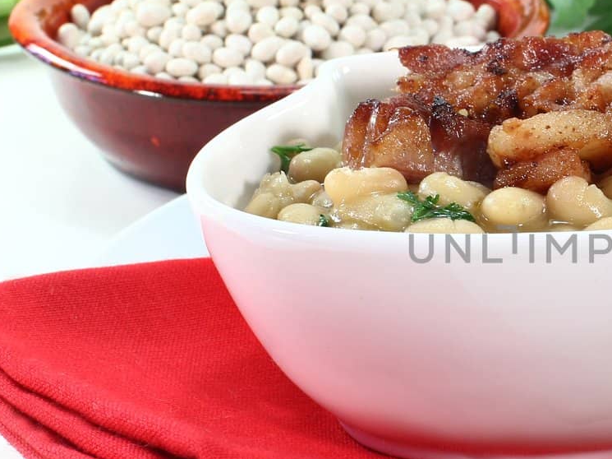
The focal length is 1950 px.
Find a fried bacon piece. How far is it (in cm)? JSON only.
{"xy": [533, 113], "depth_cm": 43.8}
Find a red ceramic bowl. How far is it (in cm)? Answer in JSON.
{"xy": [195, 108], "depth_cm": 57.5}
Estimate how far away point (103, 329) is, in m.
0.451
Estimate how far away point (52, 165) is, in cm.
67.5
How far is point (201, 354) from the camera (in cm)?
44.9
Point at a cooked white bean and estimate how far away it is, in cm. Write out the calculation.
Position in the image: (362, 183)
Edges: (325, 187), (406, 178)
Span in pixels = sqrt((406 - 325)**2 + (187 - 178)**2) = 81 px
Real span ~ 1.7 cm
Depth = focal length * real span / span in pixels = 1950 * 1.7 / 81 = 40.9 cm
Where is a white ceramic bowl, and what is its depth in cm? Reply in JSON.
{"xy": [508, 294], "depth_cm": 38.5}
